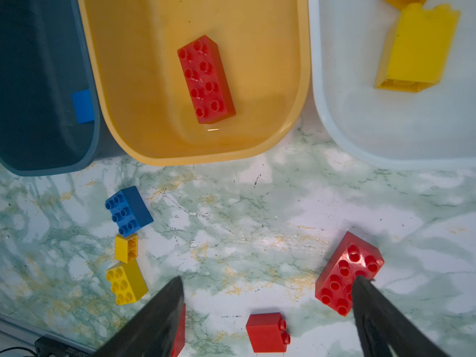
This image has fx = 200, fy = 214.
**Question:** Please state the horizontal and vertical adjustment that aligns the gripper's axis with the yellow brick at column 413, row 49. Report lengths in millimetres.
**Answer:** Jog 95 mm to the right and 97 mm up.

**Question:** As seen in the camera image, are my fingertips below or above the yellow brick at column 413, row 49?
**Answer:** The fingertips appear below the yellow brick at column 413, row 49 in the camera image.

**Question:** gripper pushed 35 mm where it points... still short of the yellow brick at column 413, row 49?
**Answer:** Yes

